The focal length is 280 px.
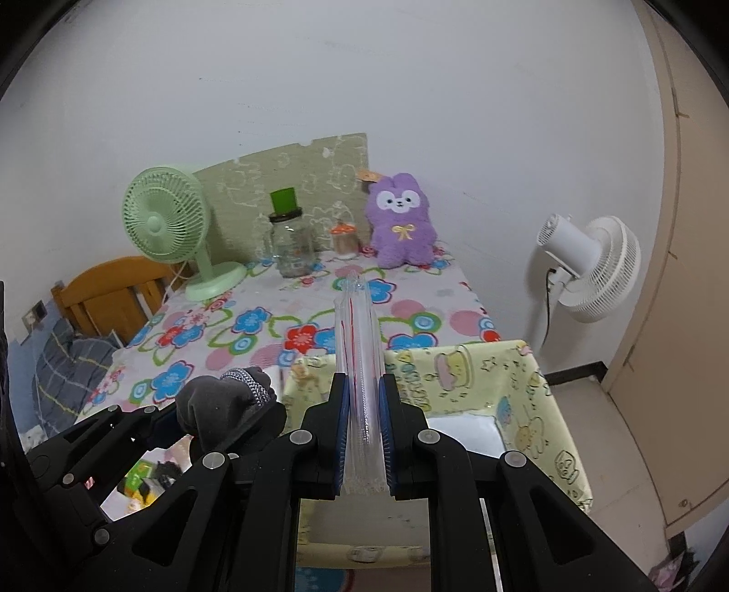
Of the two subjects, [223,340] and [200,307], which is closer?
[223,340]

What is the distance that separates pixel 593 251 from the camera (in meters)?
0.478

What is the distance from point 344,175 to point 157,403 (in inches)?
23.42

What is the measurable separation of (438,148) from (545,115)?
32.9cm

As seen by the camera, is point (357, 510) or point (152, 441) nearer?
point (152, 441)

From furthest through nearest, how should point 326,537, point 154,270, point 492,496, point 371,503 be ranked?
point 154,270 → point 371,503 → point 326,537 → point 492,496

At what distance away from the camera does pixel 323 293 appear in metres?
0.512

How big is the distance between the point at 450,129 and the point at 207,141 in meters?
0.591

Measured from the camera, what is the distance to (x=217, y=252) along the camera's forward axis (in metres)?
0.701

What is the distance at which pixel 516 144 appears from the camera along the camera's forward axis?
0.528 metres

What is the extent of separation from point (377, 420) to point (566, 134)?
836 millimetres

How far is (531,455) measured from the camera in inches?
6.31

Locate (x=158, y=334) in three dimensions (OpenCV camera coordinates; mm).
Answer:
(-423, 47, 472)

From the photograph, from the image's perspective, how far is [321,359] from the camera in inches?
8.70

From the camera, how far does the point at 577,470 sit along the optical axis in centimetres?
10.8

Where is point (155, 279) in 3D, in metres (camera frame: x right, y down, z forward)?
(-0.651, -0.104, 0.707)

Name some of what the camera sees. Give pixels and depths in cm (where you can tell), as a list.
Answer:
- white standing fan (588,269): 49.7 cm
- yellow cartoon-print fabric box (524,392): 18.7 cm
- clear plastic zip bag (360,346)

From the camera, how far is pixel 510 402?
0.691 ft
